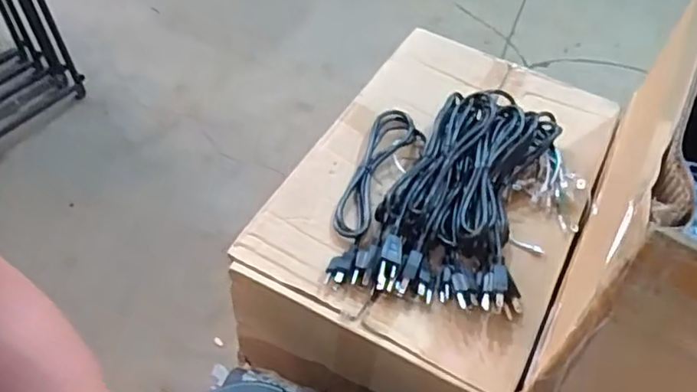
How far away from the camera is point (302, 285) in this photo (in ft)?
2.184

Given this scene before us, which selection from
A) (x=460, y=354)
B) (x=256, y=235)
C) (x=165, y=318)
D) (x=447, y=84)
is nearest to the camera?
(x=460, y=354)

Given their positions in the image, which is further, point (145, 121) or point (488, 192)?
point (145, 121)

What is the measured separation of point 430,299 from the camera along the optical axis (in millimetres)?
678

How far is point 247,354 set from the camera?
2.613 ft

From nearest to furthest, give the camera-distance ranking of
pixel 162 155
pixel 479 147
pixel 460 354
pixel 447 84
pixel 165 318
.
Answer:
pixel 460 354
pixel 479 147
pixel 447 84
pixel 165 318
pixel 162 155

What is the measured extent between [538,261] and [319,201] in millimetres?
274

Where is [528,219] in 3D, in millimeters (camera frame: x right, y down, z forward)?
(228, 30, 765)

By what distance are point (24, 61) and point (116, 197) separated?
33.38 inches

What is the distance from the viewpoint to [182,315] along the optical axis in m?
1.675

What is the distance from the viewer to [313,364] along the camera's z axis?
727mm

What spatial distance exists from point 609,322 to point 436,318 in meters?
0.242

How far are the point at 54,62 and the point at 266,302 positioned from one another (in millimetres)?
1944

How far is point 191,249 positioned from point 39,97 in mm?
911

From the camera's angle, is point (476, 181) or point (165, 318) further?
point (165, 318)

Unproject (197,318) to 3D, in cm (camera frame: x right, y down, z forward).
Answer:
(-41.6, 33.6, 165.5)

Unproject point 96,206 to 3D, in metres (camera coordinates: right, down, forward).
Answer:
(-0.786, 0.032, 1.874)

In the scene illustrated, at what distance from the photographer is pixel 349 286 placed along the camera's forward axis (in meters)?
0.680

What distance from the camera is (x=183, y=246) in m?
1.877

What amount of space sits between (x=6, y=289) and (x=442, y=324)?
0.421m

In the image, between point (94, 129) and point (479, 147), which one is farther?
point (94, 129)

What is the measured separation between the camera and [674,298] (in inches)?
15.54

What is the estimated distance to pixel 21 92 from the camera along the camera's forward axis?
2.210 meters
